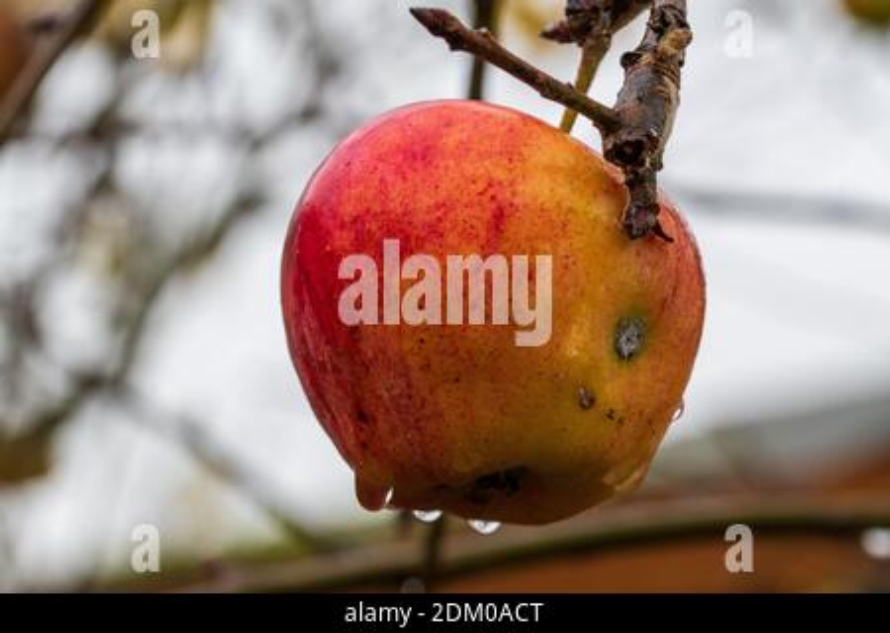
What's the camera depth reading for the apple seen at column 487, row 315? 478 millimetres
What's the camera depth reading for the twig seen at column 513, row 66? 451 millimetres
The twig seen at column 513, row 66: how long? 38 millimetres
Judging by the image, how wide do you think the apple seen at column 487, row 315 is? 78 millimetres
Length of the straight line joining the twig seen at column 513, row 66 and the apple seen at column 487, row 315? 49 millimetres
